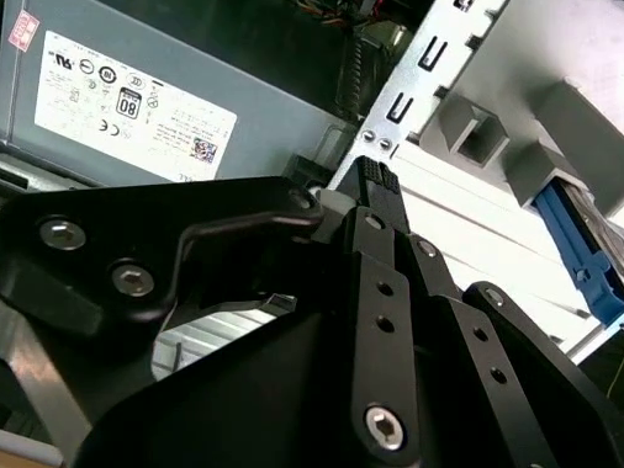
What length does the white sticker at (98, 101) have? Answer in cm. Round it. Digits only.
8
